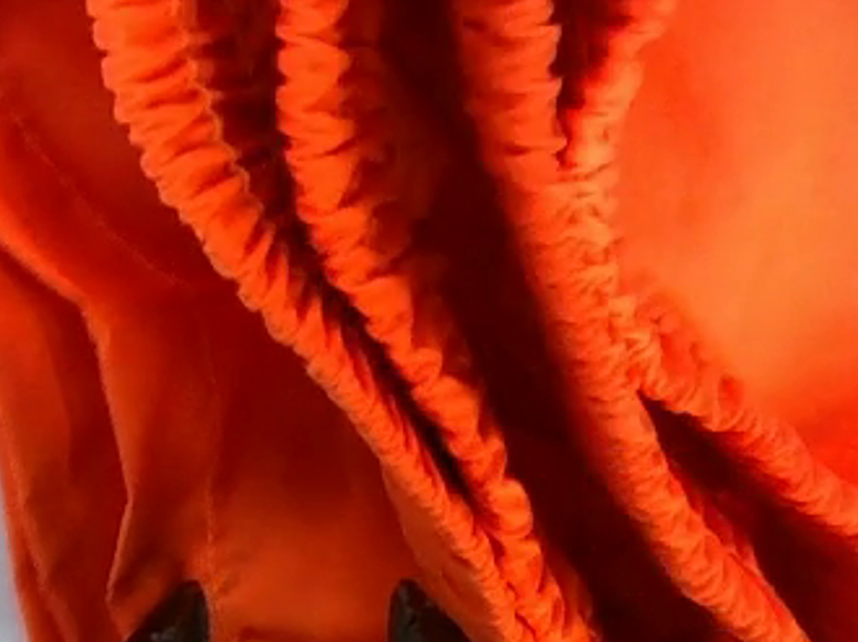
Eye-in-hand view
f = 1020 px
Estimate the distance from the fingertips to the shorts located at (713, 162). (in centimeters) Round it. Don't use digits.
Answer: nine centimetres
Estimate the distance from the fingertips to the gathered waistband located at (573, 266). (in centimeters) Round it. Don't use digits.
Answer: six centimetres
